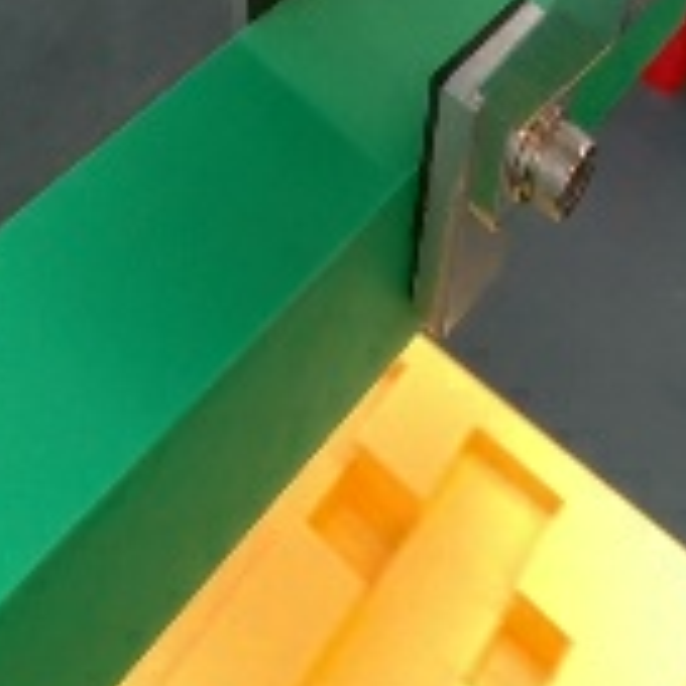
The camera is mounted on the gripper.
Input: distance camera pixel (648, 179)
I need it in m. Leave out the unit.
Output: 0.448
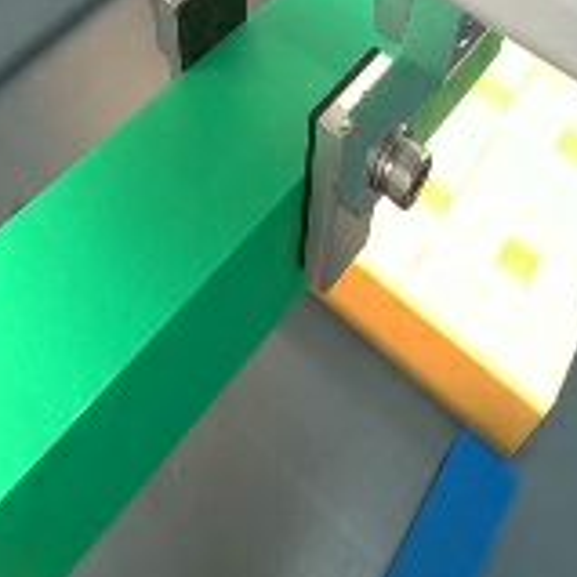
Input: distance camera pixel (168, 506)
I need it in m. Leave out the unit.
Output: 0.335
